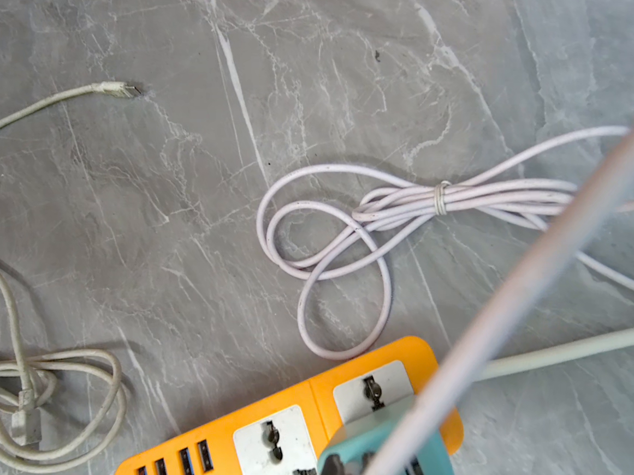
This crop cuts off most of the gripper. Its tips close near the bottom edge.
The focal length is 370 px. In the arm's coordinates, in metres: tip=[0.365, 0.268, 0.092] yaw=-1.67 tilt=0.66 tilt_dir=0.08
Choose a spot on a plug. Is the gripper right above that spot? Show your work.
Plug: at (359, 439)
Spot straight below the gripper: (364, 448)
Gap right in the picture: about -0.002 m
Gap up in the picture: about 0.003 m
Picture right, in the arm's axes = (cos(yaw), sin(yaw)) = (cos(-1.67), sin(-1.67)) = (-0.099, -0.995)
Picture up, in the arm's axes = (-sin(yaw), cos(yaw)) = (0.995, -0.099)
Move = gap right * picture right + gap up * picture up = -0.002 * (-0.099, -0.995) + 0.003 * (0.995, -0.099) = (0.003, 0.002) m
Target = tip + move = (0.365, 0.268) + (0.003, 0.002) = (0.368, 0.270) m
Distance to move = sqrt(0.003^2 + 0.002^2) = 0.004 m
Lined up (within 0.02 m)? 0.004 < 0.02, so yes
